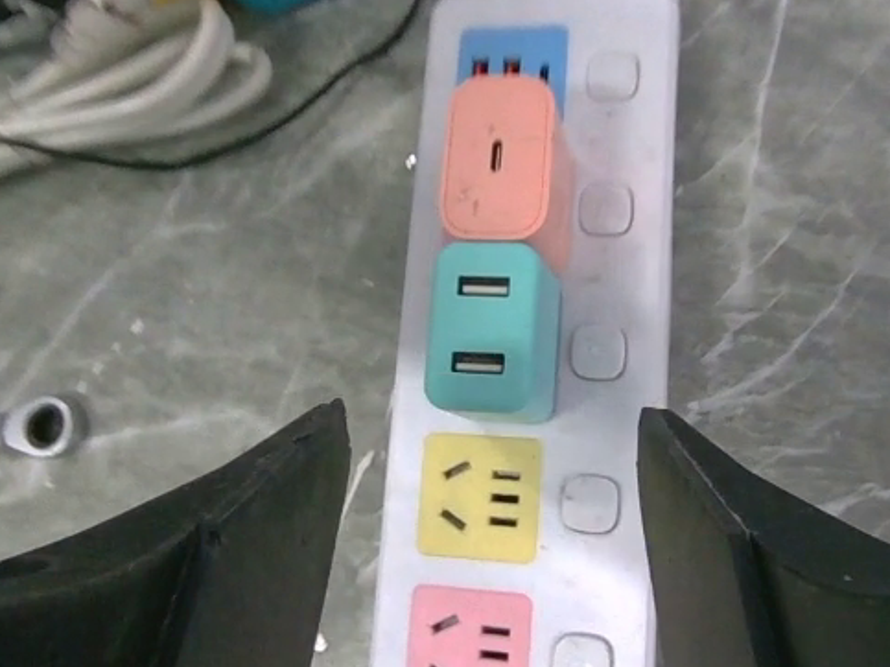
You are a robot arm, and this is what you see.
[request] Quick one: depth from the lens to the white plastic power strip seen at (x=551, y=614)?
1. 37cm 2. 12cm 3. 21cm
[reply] 3
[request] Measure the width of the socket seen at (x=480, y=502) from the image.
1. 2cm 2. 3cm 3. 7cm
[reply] 2
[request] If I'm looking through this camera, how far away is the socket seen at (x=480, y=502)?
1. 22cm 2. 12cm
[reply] 1
